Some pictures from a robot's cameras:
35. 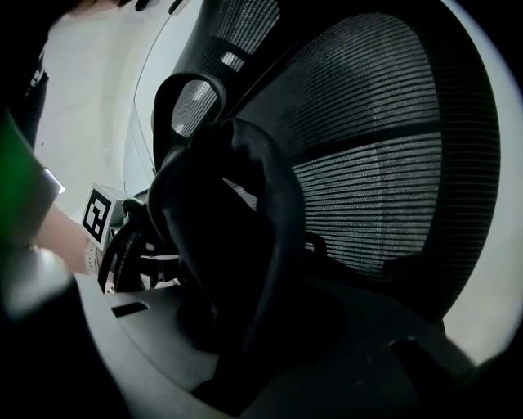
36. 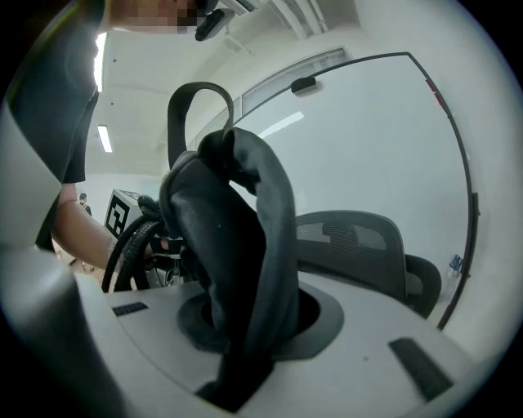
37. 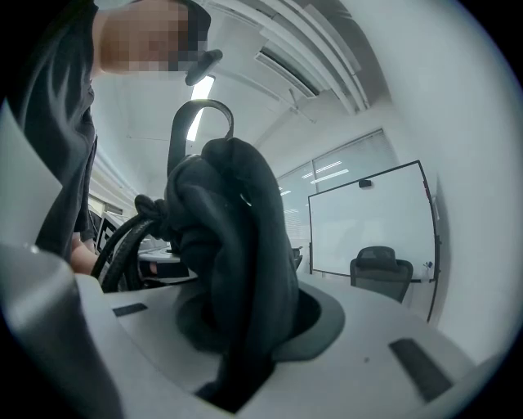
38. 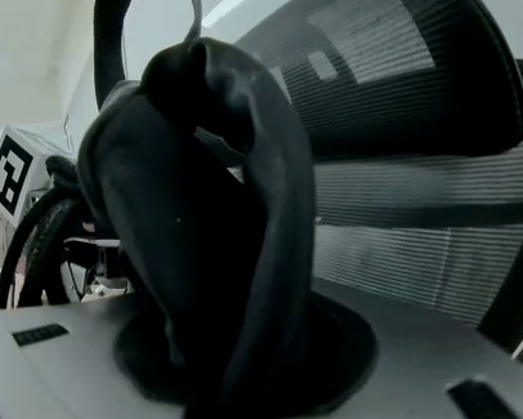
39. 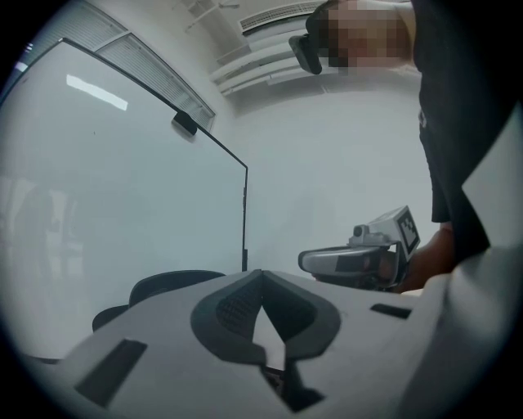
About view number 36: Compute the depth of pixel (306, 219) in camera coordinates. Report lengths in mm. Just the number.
336
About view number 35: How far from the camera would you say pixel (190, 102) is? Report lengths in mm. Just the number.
291
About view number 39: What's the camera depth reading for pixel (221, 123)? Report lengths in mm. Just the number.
1123
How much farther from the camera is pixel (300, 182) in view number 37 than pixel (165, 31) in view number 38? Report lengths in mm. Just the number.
1649
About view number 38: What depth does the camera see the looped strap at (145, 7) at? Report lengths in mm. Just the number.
397
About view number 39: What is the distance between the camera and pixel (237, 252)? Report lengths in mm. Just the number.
713
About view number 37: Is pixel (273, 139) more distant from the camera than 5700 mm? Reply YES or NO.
NO.
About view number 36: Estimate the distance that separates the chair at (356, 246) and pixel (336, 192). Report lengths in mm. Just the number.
214
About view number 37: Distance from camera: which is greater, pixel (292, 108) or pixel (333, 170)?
pixel (292, 108)
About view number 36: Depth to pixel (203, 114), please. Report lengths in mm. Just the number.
1650
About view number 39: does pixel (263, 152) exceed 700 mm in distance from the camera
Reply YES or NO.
YES.
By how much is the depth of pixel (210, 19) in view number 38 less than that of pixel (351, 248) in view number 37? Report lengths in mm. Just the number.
703
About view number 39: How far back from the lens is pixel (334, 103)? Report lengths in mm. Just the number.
957
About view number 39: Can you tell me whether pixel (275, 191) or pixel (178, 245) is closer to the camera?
pixel (178, 245)
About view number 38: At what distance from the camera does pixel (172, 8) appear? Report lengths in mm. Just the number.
349
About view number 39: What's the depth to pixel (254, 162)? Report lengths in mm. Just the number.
1099
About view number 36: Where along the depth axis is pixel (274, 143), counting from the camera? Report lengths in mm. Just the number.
539
